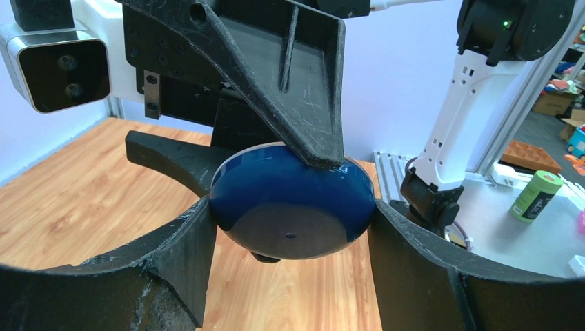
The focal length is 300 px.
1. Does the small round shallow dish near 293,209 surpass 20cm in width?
no
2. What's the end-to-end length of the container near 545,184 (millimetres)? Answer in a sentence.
Lengthwise, the container near 545,184 comes in at around 116mm.
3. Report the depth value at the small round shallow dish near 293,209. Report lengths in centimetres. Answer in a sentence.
The depth of the small round shallow dish near 293,209 is 11.4cm.
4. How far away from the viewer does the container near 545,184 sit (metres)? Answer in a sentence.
From the viewpoint of this photo, the container near 545,184 is 0.605m away.
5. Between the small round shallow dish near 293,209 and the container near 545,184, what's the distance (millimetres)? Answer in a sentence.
The direct distance between the small round shallow dish near 293,209 and the container near 545,184 works out to 708mm.
